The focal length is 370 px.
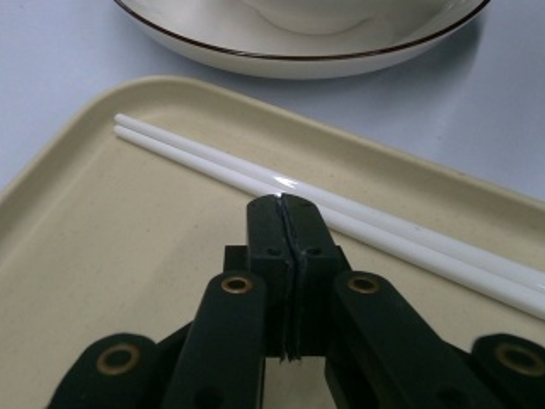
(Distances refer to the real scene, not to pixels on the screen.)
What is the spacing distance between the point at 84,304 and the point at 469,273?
117mm

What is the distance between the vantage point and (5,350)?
0.100 metres

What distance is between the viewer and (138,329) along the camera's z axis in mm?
105

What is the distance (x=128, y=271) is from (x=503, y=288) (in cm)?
11.4

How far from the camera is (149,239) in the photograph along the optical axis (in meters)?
0.118

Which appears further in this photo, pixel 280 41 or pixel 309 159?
pixel 280 41

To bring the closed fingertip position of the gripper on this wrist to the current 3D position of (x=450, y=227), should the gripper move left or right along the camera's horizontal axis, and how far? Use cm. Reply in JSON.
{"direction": "right", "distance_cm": 5.8}

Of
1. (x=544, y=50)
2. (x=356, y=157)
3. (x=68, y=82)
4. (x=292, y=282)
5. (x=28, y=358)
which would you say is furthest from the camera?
(x=544, y=50)

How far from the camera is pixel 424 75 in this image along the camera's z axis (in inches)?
6.39

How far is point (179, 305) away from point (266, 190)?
4.8 cm

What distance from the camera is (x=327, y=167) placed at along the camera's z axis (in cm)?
13.5

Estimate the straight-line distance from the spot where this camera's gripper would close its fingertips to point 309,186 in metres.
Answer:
0.024

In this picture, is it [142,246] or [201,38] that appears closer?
[142,246]

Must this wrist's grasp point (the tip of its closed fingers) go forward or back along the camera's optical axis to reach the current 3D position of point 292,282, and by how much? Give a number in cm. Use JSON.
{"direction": "back", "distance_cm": 4.3}

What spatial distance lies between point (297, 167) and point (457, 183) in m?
0.052

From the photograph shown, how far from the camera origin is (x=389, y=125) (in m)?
0.150

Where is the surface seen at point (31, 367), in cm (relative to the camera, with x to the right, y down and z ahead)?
(-6.8, 4.6, 9.8)

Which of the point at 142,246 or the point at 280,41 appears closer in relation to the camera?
the point at 142,246

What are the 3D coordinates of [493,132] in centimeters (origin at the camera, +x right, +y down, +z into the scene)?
(8.5, -2.8, 15.0)

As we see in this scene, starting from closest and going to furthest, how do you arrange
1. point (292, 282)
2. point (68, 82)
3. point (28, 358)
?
1. point (292, 282)
2. point (28, 358)
3. point (68, 82)

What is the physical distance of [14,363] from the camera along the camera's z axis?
98 mm

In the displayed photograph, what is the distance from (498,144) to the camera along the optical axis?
0.483 feet

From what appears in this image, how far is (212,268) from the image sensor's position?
0.115m

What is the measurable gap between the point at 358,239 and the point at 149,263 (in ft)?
0.221

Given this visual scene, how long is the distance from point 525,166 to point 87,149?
0.161 meters

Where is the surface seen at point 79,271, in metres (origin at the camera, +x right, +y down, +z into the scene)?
(-0.061, 0.021, 0.112)

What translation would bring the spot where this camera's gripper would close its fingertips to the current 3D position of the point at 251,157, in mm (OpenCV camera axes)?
(-8, -25, 21)
